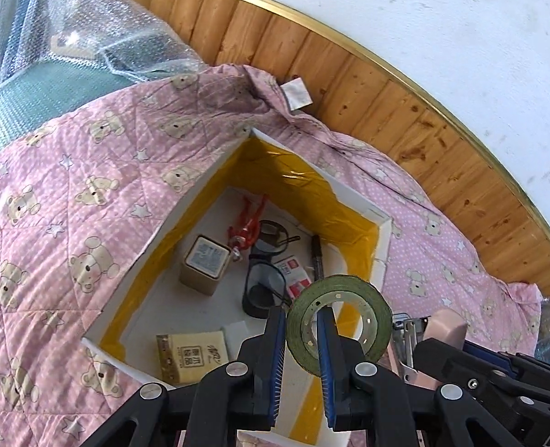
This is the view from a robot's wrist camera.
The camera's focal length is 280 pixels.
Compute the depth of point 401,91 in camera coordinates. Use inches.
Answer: 18.3 in
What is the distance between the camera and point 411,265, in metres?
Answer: 0.497 m
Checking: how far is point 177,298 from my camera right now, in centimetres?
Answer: 31.6 cm
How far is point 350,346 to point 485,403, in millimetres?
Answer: 74 mm
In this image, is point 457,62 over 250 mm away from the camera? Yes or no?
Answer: yes
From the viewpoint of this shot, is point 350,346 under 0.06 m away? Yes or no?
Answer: no
